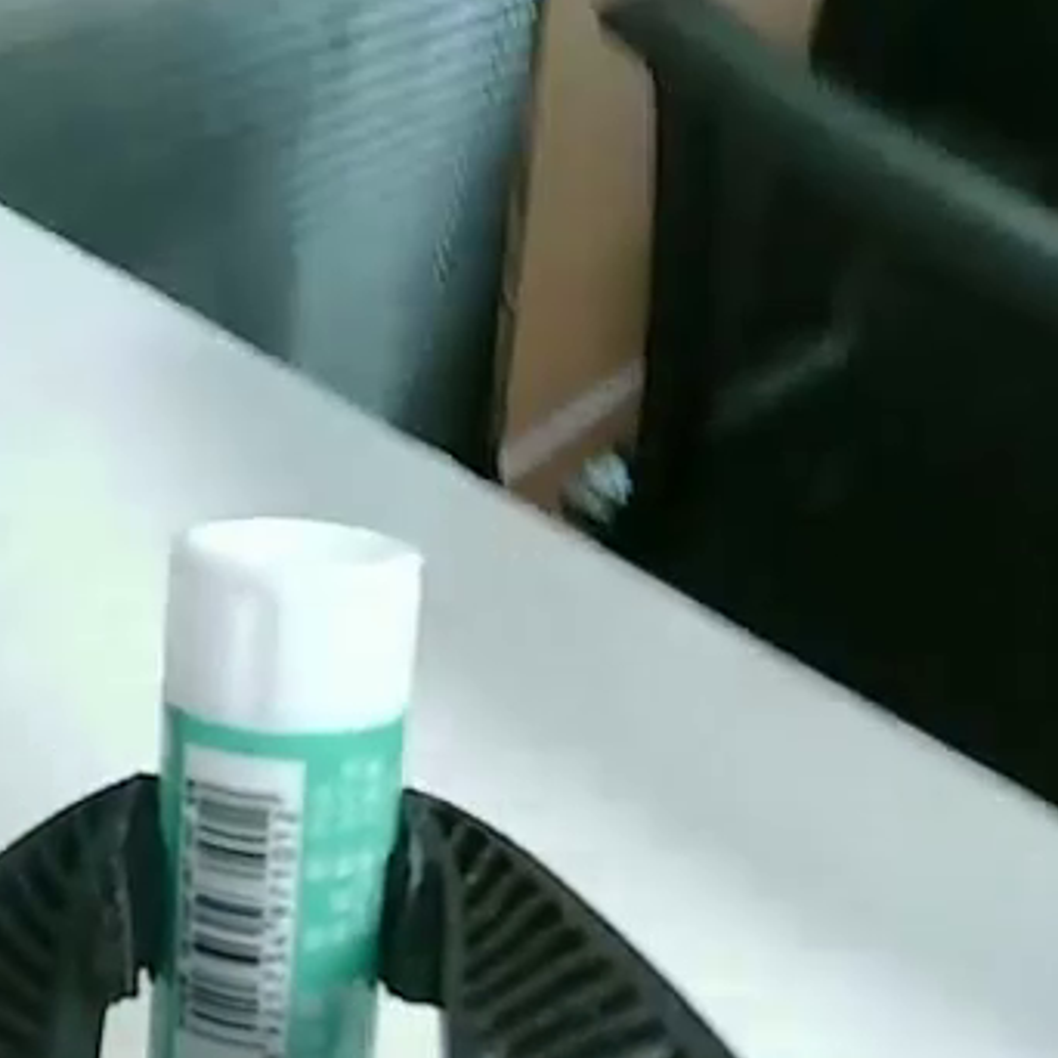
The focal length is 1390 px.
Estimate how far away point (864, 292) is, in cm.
47.1
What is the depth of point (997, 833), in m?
0.44
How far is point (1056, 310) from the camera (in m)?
0.40
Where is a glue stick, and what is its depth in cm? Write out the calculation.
Location: (292, 617)
Endpoints: (170, 929), (374, 940)
Apparent span = √((374 − 170)² + (940 − 929)²) = 204 px
Real span ≈ 1.9 cm
Distance from the camera = focal length × real span / apparent span = 1390 × 1.9 / 204 = 12.9 cm
